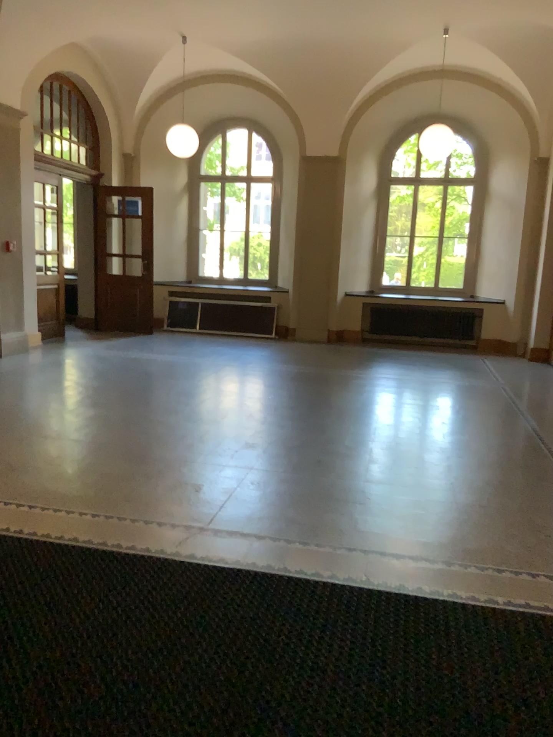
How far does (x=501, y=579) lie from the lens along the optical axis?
298 centimetres

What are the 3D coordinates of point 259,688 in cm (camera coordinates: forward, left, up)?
(214, 6, -114)

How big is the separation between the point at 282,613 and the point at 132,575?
737 mm

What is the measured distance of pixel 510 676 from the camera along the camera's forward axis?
2.26 metres

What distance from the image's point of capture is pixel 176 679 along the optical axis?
7.11ft

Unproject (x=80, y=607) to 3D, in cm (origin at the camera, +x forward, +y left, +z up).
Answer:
(258, 81, -103)

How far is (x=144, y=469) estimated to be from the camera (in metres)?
4.23

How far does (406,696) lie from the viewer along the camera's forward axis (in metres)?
2.13

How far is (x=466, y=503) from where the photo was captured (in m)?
3.88

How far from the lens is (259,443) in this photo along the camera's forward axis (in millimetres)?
4895

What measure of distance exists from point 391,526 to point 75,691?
1.96 metres

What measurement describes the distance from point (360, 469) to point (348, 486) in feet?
1.14

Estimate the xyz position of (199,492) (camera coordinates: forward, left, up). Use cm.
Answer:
(389, 48, -83)

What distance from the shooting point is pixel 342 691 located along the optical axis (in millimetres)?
2143

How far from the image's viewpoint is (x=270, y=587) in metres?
2.82

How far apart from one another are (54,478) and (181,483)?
2.70 ft
